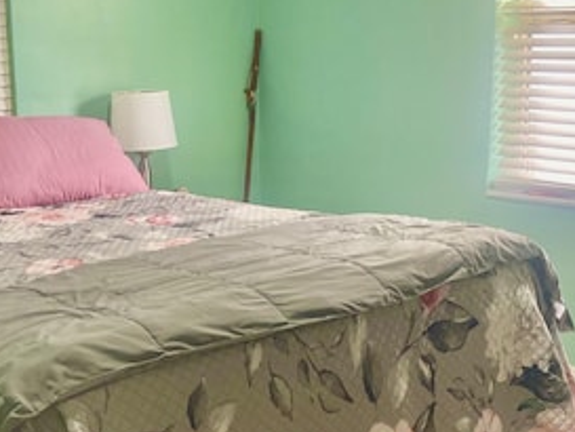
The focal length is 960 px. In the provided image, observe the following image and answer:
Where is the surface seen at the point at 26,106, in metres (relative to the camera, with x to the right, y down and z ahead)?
(-0.98, -0.41, 3.55)

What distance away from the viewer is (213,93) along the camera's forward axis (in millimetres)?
4196

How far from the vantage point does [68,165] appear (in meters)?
3.18

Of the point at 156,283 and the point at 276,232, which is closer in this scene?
the point at 156,283

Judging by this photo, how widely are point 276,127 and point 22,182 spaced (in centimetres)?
152

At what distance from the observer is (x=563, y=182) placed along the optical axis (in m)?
3.40

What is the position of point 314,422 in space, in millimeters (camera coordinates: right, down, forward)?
(49, 377, 1753)

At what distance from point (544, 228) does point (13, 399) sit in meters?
2.46

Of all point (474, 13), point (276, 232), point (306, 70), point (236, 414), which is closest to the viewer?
point (236, 414)

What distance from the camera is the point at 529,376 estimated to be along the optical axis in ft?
7.35

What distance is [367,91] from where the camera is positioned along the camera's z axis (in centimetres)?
392

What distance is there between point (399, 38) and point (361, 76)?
0.80ft

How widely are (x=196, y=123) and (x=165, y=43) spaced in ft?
1.24

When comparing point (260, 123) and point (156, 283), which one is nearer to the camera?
point (156, 283)

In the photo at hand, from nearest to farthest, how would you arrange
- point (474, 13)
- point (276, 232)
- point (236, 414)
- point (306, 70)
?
point (236, 414) → point (276, 232) → point (474, 13) → point (306, 70)

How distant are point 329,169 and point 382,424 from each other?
231cm

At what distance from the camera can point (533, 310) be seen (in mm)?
2269

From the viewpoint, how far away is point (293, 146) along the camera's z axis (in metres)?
4.25

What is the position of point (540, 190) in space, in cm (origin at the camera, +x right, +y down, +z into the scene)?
(89, -9, 346)

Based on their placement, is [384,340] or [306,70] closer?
[384,340]

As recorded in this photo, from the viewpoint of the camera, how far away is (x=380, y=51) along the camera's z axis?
3847 mm

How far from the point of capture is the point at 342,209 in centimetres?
408

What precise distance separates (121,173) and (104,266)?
4.40ft
